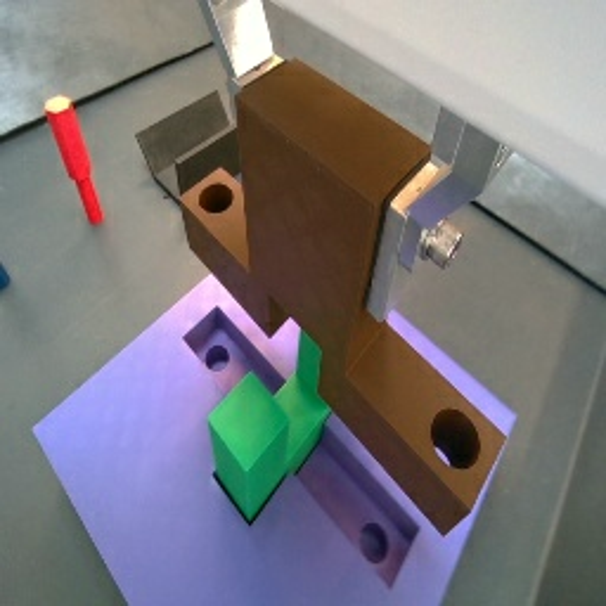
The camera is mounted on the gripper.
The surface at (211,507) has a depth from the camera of 216 mm.
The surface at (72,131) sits 338 mm from the camera.
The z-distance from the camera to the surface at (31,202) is 411 mm.
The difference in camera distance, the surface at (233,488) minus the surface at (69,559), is -36 mm.
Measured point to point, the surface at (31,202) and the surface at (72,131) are 120 mm apart.
